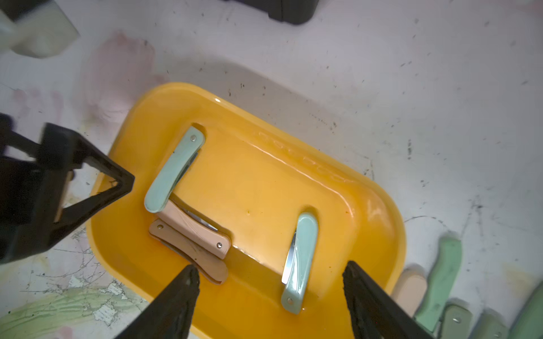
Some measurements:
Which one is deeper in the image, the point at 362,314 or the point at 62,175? The point at 62,175, it's more distant.
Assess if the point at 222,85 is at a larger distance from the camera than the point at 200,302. Yes
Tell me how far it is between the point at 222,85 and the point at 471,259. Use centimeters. approx 31.5 cm
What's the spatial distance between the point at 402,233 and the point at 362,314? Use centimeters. Straight line: 8.5 cm.
